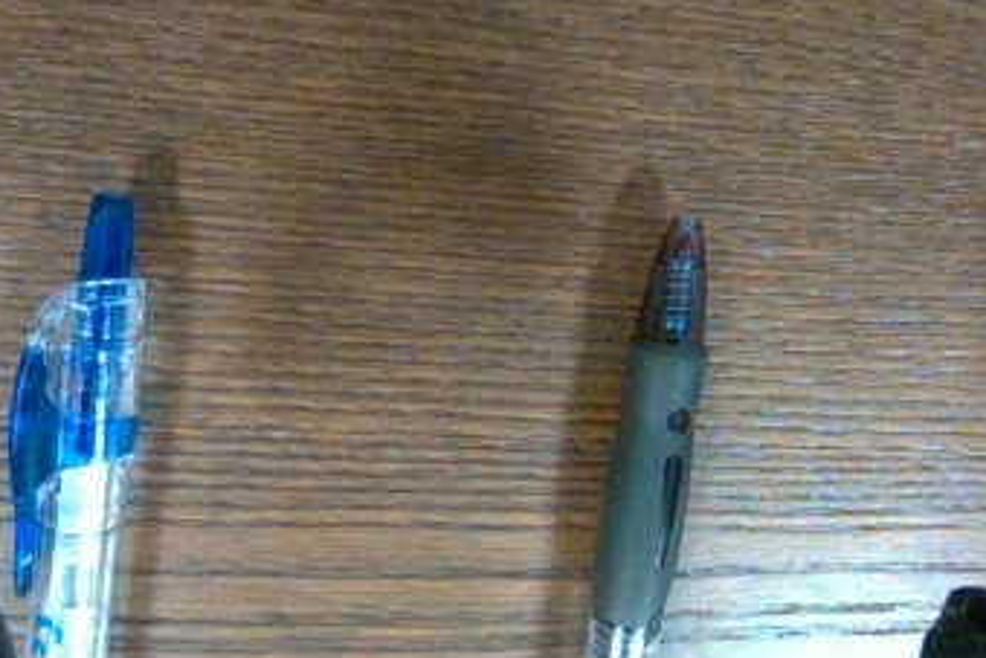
**Question:** Asked to hand over the right-hand one of the two as seen in the picture, which would you give, the grey pen located at (665, 363) or the blue pen located at (79, 369)?
1: the grey pen
2: the blue pen
**Answer:** 1: the grey pen

**Question:** Which way would a fan aimed from the grey pen located at (665, 363) at the blue pen located at (79, 369) push the air, right or left as seen by the camera?
1: left
2: right
**Answer:** 1: left

